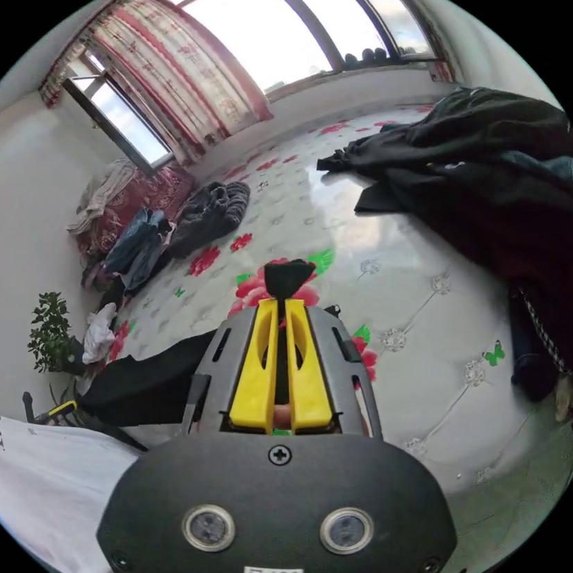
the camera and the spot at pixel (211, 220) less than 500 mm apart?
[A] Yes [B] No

[B] No

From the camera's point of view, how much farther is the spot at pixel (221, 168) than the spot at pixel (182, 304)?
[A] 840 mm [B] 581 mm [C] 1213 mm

[C] 1213 mm

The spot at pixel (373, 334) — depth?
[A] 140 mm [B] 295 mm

[B] 295 mm

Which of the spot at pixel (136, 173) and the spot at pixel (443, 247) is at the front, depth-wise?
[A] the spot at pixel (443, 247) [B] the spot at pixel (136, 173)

[A] the spot at pixel (443, 247)

